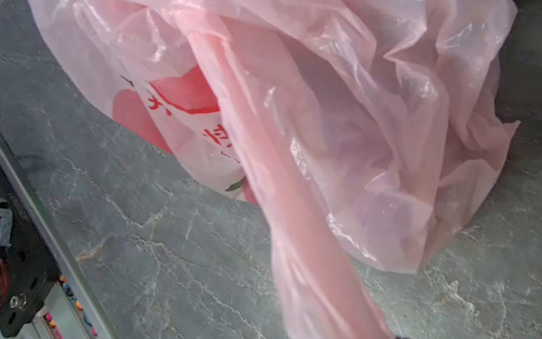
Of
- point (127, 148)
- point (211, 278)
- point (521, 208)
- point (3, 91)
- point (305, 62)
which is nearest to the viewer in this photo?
point (305, 62)

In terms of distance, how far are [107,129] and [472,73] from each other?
14.74 inches

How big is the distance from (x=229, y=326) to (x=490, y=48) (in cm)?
25.0

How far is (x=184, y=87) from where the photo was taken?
6.50 inches

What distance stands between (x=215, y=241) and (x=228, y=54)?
23.7 cm

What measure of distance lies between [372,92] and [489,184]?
11.9 cm

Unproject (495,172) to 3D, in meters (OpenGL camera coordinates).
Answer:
(0.119, -0.002, -0.183)

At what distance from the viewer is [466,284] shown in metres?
0.202

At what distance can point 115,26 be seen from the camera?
0.495 feet

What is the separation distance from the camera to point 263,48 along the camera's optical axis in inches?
4.17

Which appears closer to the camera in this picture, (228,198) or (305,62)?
(305,62)

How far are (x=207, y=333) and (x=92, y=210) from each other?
17.3cm

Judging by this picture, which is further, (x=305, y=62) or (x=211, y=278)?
(x=211, y=278)

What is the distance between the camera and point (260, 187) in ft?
0.291

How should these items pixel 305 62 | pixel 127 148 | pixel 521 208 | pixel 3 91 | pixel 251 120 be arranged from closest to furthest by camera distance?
pixel 251 120 < pixel 305 62 < pixel 521 208 < pixel 127 148 < pixel 3 91

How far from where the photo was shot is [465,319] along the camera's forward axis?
0.199 m

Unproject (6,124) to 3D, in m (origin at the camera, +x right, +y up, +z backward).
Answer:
(-0.283, 0.051, -0.541)

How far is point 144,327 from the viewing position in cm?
35.0

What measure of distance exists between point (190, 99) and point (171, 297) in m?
0.209

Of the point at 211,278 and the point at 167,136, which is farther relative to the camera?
the point at 211,278

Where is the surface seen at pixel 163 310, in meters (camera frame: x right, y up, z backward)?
(-0.076, -0.100, -0.342)

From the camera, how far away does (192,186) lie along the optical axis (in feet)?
1.138

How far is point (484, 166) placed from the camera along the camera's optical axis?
176 mm
